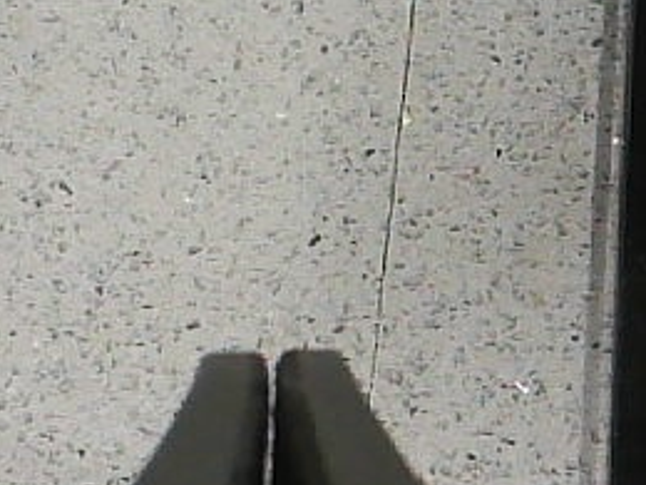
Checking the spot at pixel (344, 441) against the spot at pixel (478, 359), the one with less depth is the spot at pixel (344, 441).
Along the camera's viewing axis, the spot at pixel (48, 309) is 32.3 centimetres out.
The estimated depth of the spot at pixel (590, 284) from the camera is 32.4 centimetres.
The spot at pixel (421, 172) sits 33.3 centimetres from the camera.
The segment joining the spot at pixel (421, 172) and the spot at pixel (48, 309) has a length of 10.6 centimetres.
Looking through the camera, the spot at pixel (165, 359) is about 31.9 centimetres away.
